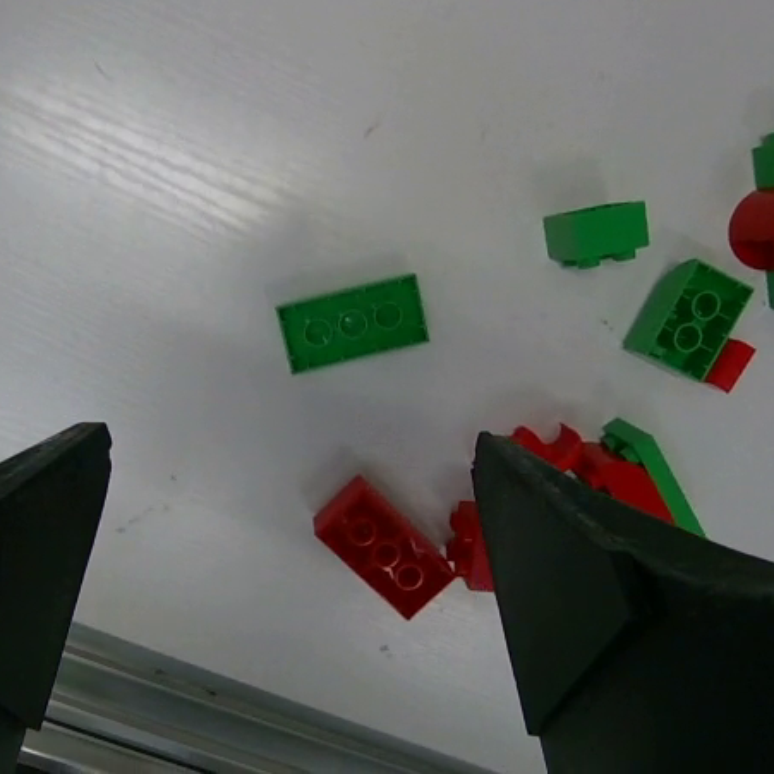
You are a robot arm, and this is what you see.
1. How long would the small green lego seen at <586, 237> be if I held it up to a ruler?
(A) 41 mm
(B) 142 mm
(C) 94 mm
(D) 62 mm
(A) 41 mm
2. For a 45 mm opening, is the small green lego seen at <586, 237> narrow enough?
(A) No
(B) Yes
(B) Yes
